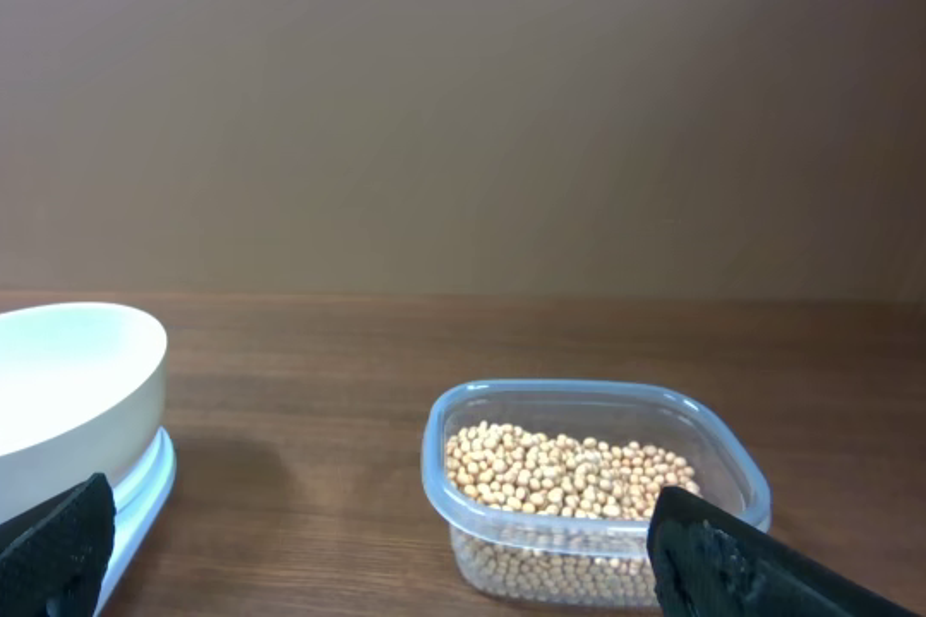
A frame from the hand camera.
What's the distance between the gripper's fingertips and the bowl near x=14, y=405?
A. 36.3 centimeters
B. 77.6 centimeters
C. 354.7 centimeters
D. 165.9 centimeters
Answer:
A
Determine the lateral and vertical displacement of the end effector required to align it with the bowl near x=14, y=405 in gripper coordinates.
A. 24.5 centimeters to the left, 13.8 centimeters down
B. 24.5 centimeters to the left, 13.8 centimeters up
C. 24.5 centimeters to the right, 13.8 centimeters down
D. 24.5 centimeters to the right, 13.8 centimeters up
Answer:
A
